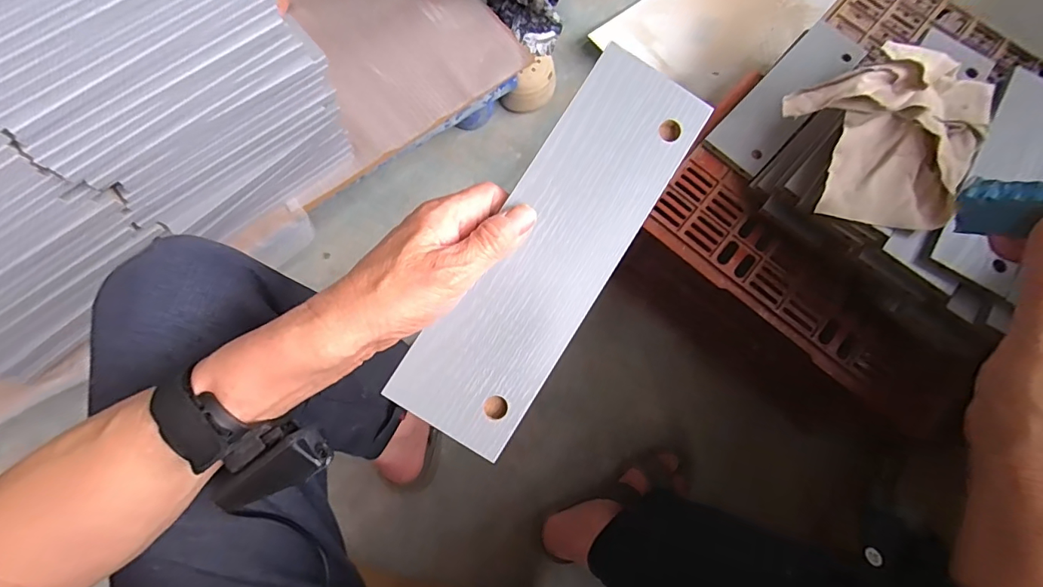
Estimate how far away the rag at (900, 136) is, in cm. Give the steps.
Edges: (781, 113), (990, 113)
True size ~ 21.9 cm
Size in the image = 990 - 781 = 209 px
Focal length ~ 480 px
Depth = focal length * true size / size in the image = 480 * 21.9 / 209 = 50.3 cm
